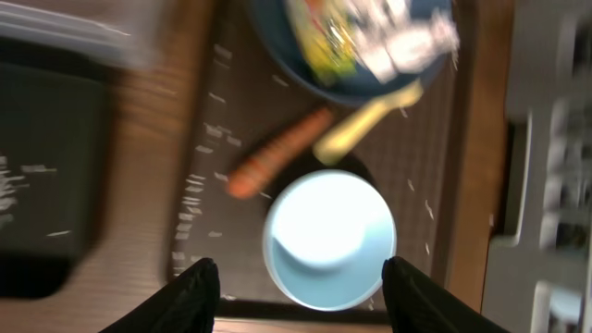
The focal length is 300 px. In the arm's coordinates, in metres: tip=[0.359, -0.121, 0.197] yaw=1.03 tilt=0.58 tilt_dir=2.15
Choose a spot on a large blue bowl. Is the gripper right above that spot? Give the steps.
Large blue bowl: at (358, 88)
Going straight down, the gripper lands at: (239, 212)
Offset right in the image ≈ 0.113 m
Offset up in the image ≈ 0.125 m
Image right, in the arm's axes = (cos(yaw), sin(yaw)) = (cos(1.03), sin(1.03)) = (0.515, 0.857)
Image up, in the arm's axes = (-sin(yaw), cos(yaw)) = (-0.857, 0.515)
Move = offset right × image right + offset up × image up = 0.113 × (0.515, 0.857) + 0.125 × (-0.857, 0.515) = (-0.049, 0.161) m
Target = tip + move = (0.359, -0.121) + (-0.049, 0.161) = (0.310, 0.040) m
Distance to move = √((-0.049)² + 0.161²) = 0.168 m
Lined up (within 0.02 m)? 0.168 ≥ 0.02, so no
